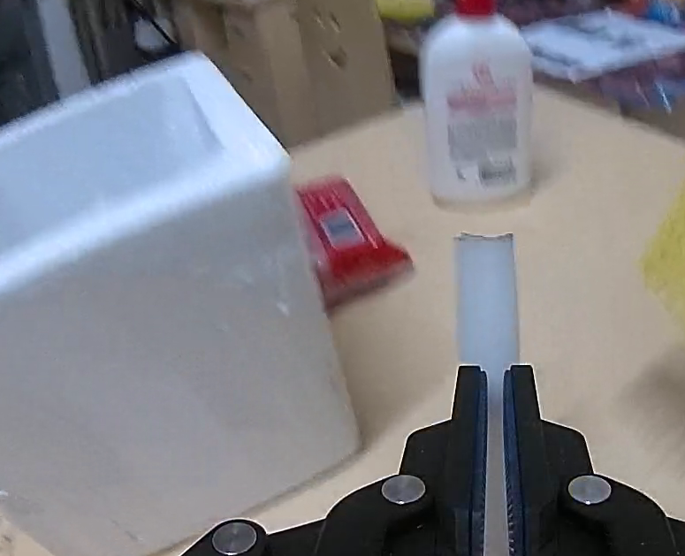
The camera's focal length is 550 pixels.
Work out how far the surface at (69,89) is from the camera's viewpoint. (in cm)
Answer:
Close to 308.3 cm.
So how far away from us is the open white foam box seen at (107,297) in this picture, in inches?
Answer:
Somewhere near 6.2 in.
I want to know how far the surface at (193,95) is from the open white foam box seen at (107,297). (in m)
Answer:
approx 0.121 m
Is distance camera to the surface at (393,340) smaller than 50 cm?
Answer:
yes
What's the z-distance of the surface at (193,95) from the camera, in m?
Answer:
0.241 m, roughly.
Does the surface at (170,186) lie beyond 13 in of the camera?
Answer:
no
